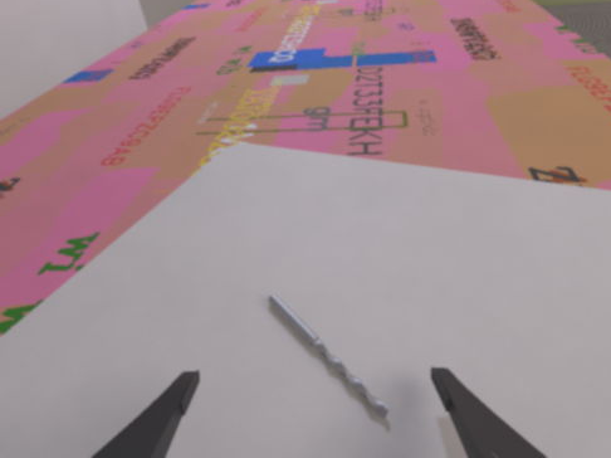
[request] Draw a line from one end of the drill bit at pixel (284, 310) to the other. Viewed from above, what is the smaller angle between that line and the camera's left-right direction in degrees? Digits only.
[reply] 53
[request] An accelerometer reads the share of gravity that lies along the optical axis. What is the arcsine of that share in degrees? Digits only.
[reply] 38
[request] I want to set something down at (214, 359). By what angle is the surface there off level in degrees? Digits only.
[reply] 0
